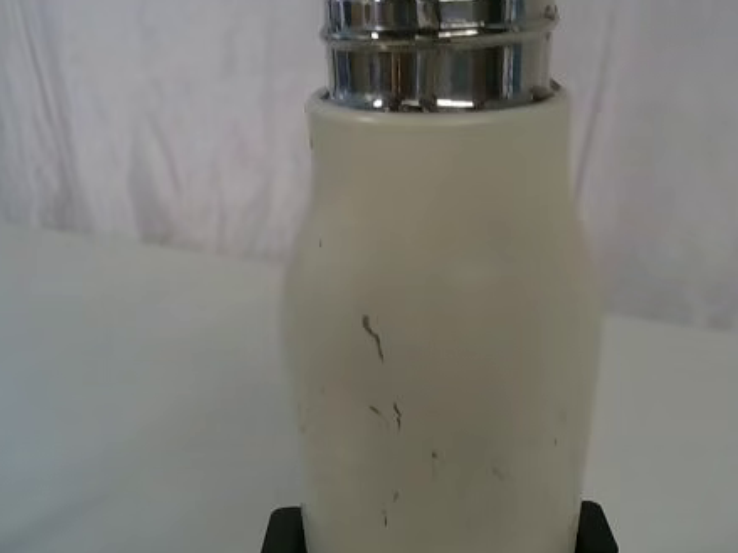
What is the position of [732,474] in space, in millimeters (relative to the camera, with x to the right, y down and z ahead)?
(176, 96, 305)

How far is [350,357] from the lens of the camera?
0.405 ft

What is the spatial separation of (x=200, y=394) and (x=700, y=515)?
0.906ft

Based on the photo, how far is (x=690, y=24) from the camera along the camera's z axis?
42.3 cm

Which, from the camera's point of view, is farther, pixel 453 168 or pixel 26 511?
pixel 26 511

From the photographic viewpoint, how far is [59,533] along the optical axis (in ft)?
0.984

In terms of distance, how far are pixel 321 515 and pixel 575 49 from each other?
1.336 feet

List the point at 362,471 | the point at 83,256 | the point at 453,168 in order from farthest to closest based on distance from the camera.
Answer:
the point at 83,256 > the point at 362,471 > the point at 453,168

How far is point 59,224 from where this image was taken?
0.755m

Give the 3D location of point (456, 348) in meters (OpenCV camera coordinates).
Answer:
(0.016, 0.013, 0.117)

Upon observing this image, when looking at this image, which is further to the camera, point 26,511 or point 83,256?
point 83,256

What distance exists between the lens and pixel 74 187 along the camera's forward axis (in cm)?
72.4

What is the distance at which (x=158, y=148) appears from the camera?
25.74 inches

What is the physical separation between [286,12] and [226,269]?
214 millimetres

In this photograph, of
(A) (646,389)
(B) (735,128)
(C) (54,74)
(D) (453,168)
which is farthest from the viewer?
(C) (54,74)

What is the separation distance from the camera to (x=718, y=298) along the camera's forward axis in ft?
1.580

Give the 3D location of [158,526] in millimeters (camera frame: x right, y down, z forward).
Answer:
(-95, 114, 300)

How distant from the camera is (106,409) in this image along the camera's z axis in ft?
1.273

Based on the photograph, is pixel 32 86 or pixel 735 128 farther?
pixel 32 86

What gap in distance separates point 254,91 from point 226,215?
0.128m

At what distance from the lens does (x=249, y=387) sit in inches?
15.81

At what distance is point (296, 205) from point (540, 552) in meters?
0.500

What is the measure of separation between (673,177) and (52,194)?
624 millimetres
